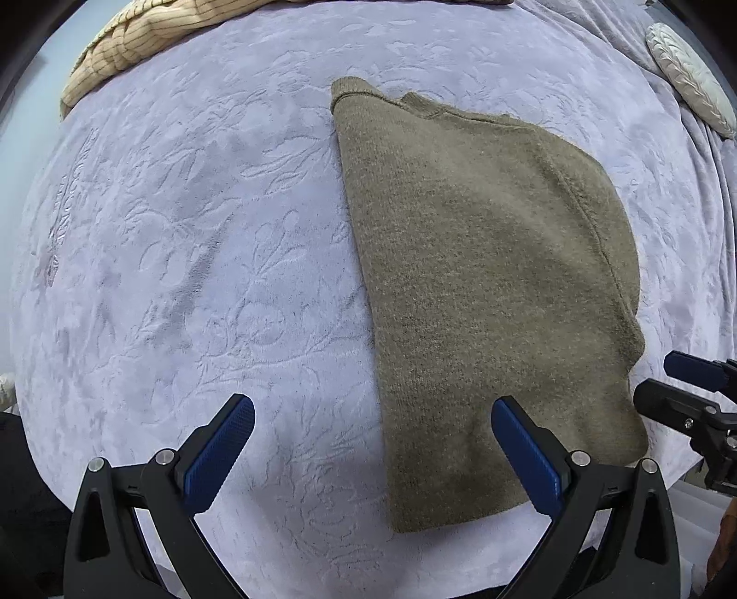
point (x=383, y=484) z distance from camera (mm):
159
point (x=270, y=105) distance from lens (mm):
191
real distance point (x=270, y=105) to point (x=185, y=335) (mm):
205
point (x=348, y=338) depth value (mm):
172
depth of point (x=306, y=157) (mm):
186
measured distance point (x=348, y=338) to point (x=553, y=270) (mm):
130
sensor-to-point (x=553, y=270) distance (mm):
139
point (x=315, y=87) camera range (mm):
194
